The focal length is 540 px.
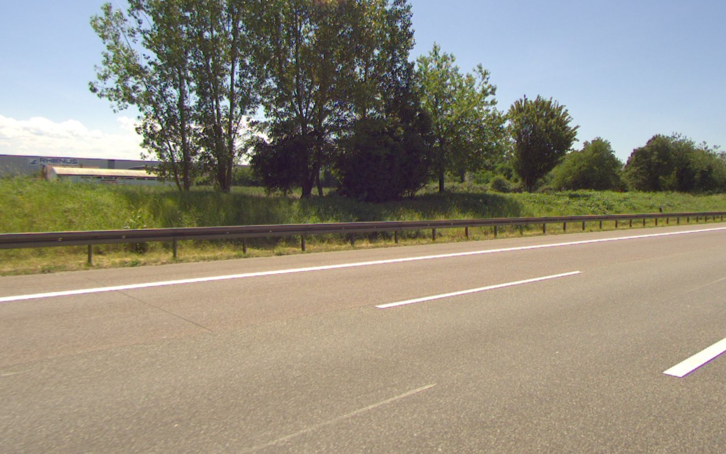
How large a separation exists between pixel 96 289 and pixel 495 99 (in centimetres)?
2609

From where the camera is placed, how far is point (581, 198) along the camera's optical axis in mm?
36656

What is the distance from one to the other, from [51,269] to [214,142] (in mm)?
14421

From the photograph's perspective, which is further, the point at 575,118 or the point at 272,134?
the point at 575,118

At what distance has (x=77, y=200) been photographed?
51.3 ft

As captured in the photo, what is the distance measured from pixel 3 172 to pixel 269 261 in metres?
8.70

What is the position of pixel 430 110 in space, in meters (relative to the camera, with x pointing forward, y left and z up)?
(27.35, -3.49, 5.74)

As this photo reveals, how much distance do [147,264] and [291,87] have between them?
14.1 meters

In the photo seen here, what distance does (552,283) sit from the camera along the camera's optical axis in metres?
9.70

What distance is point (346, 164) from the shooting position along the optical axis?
84.5ft

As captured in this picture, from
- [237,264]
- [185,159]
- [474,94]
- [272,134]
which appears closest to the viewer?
[237,264]

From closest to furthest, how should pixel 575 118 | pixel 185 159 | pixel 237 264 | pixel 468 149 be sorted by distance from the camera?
pixel 237 264, pixel 185 159, pixel 468 149, pixel 575 118

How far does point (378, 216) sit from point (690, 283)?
1300cm

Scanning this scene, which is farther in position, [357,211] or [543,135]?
[543,135]

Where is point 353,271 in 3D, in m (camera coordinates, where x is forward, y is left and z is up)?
(11.22, 0.20, -0.88)

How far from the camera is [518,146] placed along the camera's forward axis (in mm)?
40768

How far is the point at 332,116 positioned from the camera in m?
27.2

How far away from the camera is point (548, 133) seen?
38.7 metres

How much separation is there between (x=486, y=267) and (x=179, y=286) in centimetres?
647

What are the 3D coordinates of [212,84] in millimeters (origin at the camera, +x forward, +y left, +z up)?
(21233, 6053, 5513)

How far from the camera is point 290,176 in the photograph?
24.2m

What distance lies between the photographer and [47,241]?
1116cm
